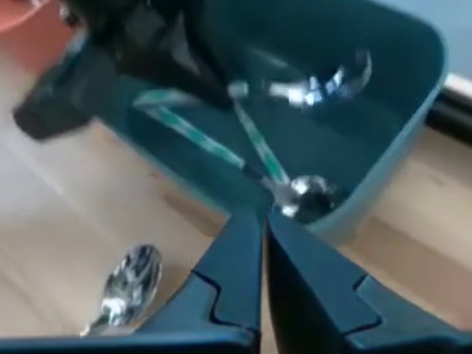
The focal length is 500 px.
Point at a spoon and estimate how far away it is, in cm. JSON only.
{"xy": [134, 277], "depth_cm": 28.7}
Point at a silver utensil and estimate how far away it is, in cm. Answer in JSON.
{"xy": [309, 93], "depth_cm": 34.1}
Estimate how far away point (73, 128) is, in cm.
23.4
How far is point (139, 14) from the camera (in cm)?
25.3
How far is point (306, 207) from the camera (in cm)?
29.3
